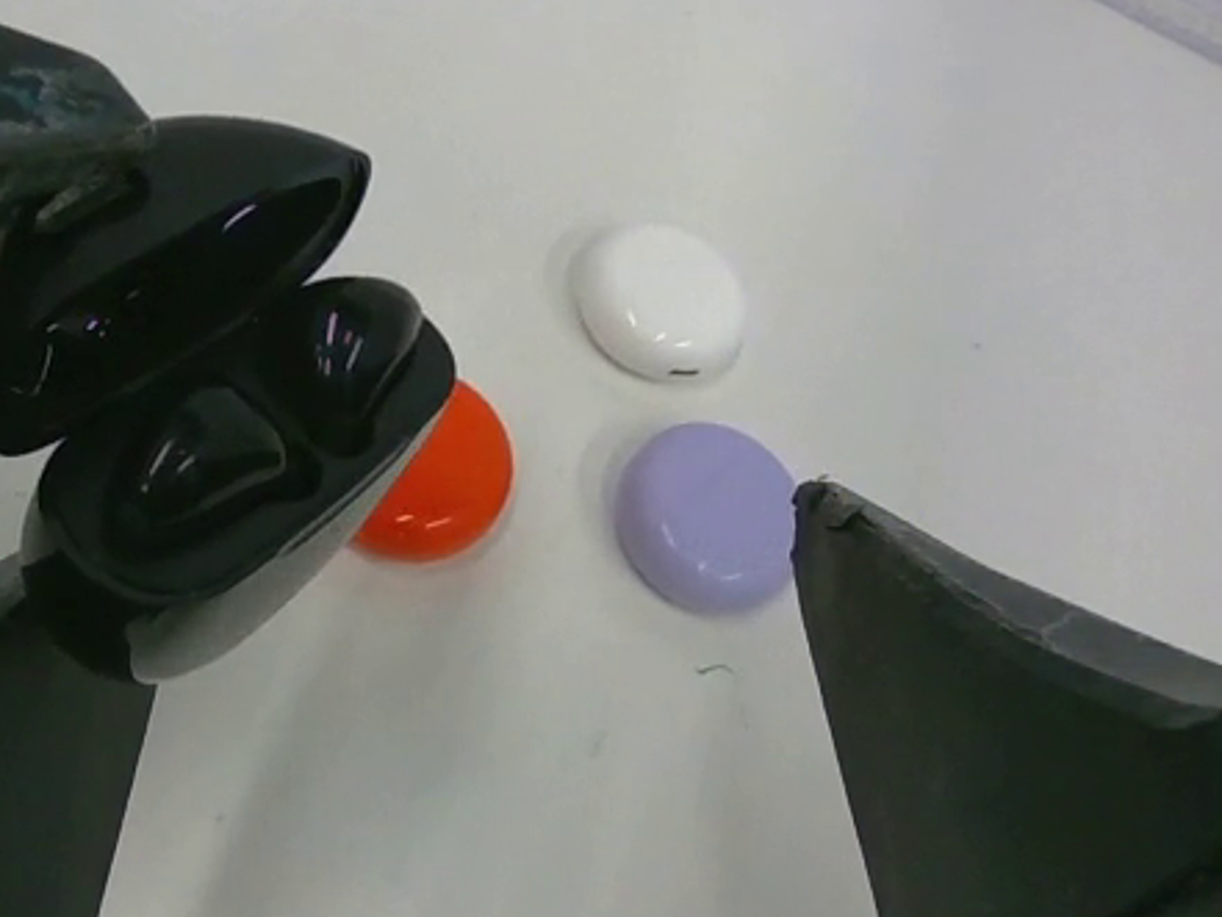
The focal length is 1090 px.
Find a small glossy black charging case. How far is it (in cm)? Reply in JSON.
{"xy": [131, 295], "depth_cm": 9.2}
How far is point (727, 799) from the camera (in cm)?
24.8
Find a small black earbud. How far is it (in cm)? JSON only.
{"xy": [211, 461], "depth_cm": 9.3}
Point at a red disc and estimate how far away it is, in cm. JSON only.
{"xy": [439, 508], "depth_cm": 24.6}
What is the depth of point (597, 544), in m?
0.27
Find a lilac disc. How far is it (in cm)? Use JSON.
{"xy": [705, 500], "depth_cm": 26.5}
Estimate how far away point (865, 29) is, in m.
0.43
